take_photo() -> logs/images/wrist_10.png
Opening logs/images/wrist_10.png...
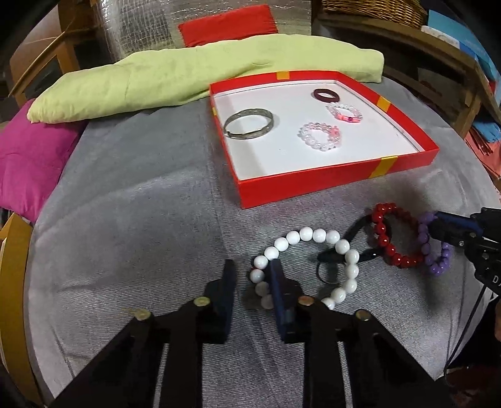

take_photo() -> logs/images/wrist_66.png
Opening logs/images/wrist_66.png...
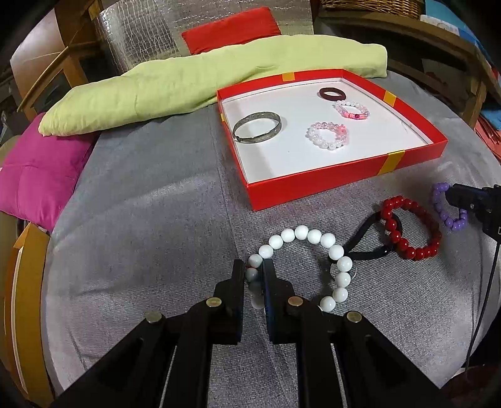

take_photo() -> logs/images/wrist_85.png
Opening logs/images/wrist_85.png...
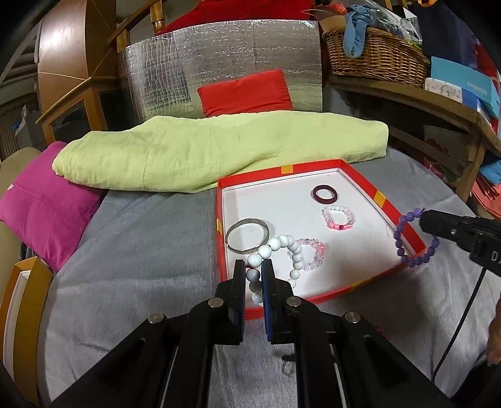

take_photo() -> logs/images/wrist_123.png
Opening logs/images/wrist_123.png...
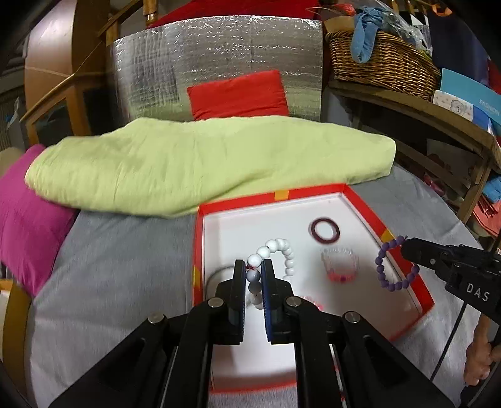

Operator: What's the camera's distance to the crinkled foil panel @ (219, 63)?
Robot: Around 64.0 cm.
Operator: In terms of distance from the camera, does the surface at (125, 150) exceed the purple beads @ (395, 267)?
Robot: Yep.
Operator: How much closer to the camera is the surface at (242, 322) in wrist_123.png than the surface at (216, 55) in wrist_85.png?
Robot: 59.1 cm.
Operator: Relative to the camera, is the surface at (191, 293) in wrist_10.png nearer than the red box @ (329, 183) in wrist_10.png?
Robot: Yep.
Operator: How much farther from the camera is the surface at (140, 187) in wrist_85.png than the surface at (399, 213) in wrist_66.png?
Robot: 23.5 cm.
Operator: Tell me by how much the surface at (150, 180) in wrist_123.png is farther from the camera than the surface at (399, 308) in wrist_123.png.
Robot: Around 13.1 cm.
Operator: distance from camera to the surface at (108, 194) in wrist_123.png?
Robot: Around 27.1 cm.
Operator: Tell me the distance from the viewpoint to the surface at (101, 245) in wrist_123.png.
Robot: Around 27.4 cm.
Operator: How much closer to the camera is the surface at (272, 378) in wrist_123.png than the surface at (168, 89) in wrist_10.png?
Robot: 13.9 cm.
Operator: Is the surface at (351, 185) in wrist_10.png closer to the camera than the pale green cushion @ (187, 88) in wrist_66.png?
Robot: Yep.
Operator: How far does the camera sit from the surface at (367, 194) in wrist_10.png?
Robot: Around 15.2 cm.
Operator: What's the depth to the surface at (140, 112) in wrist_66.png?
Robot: Around 29.0 cm.
